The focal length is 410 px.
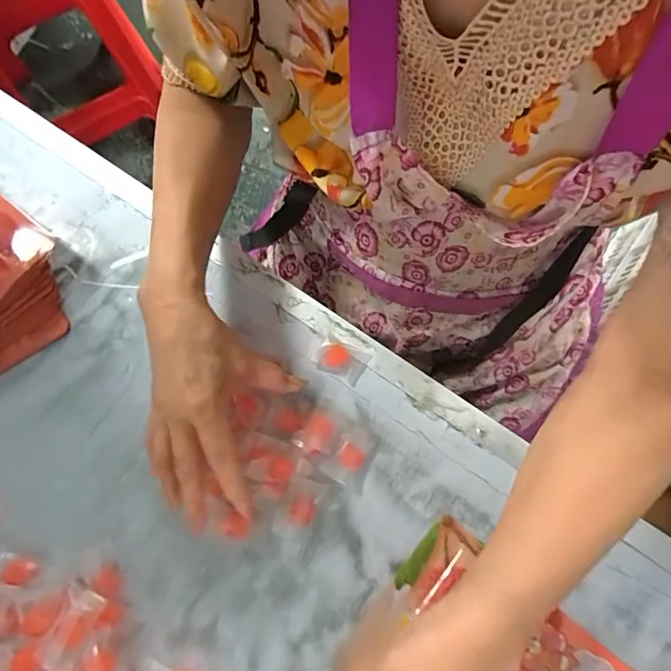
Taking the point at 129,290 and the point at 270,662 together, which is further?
the point at 129,290

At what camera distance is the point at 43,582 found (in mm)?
330

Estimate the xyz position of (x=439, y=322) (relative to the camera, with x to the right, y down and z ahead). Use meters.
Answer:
(0.108, -0.013, 0.425)

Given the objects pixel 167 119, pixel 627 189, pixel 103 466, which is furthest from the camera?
pixel 103 466

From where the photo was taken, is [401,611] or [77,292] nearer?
[401,611]

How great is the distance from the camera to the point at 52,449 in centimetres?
36.5

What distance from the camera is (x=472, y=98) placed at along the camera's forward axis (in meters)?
0.22

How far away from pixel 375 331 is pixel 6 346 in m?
0.36

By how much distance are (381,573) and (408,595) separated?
28 mm

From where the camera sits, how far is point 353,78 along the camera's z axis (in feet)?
0.73

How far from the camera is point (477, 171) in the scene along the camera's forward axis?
0.807 ft

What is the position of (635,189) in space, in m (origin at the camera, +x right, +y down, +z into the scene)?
(0.157, -0.077, 0.214)

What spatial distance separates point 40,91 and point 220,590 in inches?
55.70

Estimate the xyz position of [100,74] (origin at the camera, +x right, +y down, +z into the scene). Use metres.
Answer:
(-0.671, -0.744, 1.167)

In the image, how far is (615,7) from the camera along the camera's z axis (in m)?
0.15

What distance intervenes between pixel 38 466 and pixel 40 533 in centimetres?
5.6

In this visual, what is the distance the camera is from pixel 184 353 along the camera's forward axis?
0.29 m

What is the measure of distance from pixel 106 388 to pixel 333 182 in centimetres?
27.1

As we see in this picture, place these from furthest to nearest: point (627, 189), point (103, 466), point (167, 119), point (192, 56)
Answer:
point (103, 466) → point (167, 119) → point (192, 56) → point (627, 189)

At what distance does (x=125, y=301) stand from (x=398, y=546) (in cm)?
33.3

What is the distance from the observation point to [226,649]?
13.25 inches

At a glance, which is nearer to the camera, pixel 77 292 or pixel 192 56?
pixel 192 56

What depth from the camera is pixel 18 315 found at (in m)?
0.36
